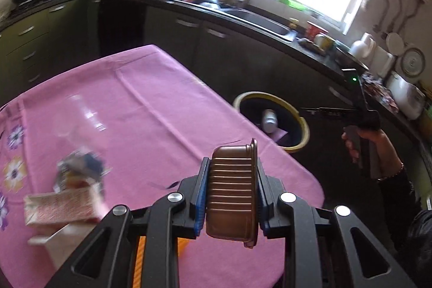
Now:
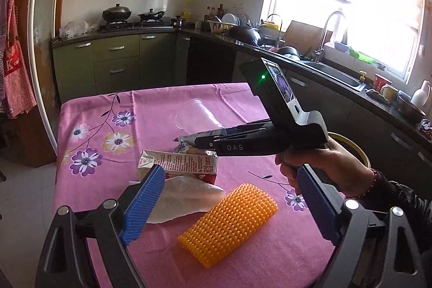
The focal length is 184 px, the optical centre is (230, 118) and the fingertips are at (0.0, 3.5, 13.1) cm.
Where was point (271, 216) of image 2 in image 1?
[186, 244]
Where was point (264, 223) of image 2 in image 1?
[180, 254]
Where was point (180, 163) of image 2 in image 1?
[60, 207]
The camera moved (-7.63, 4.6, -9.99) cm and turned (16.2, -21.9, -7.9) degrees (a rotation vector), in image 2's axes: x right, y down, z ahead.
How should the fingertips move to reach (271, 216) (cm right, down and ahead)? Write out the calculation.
Same point in image 1: (186, 244)
Lens distortion: too large to triangulate
Depth ≈ 23.0 cm
Right of the camera ≈ 5.9 cm
Down from the camera ≈ 14.0 cm
Offset = (right, down, depth) - fingertips = (5.9, 14.0, 23.0) - (0.0, 3.5, 13.1) = (5.9, 10.5, 9.9) cm
Is that point where the fingertips would close? no
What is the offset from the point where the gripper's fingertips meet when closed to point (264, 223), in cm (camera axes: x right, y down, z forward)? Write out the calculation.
Same point in image 1: (180, 254)
Lens distortion: too large to triangulate
Depth ≈ 23.5 cm
Right of the camera ≈ 5.1 cm
Down from the camera ≈ 15.5 cm
Offset = (right, down, depth) - fingertips = (5.1, 15.5, 23.5) - (0.0, 3.5, 13.1) = (5.1, 12.0, 10.4) cm
Is that point where the fingertips would close? no
